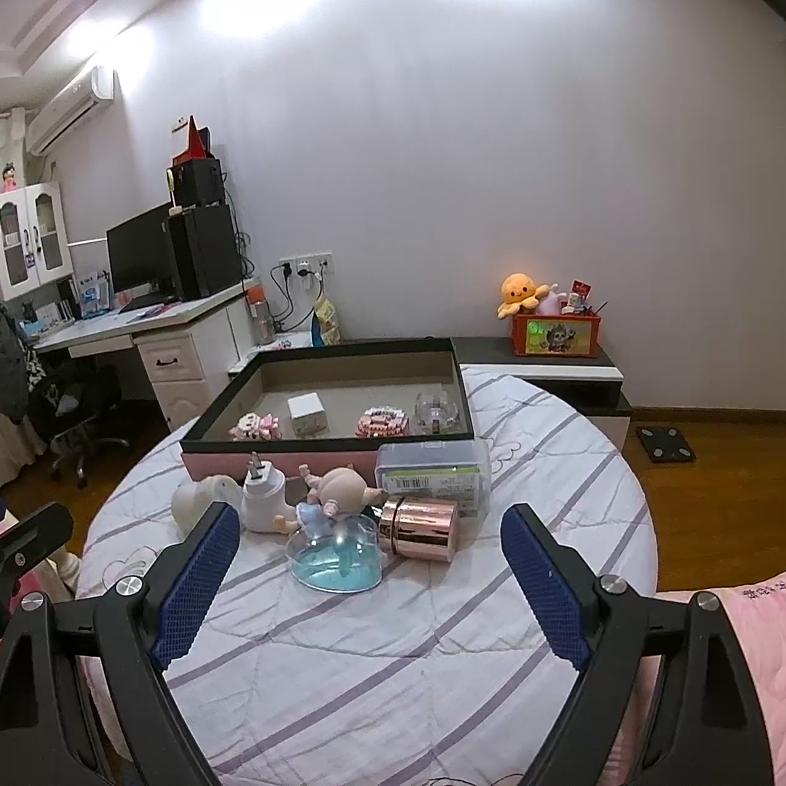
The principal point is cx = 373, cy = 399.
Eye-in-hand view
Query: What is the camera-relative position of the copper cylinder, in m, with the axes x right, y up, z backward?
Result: (0.036, -0.083, -0.250)
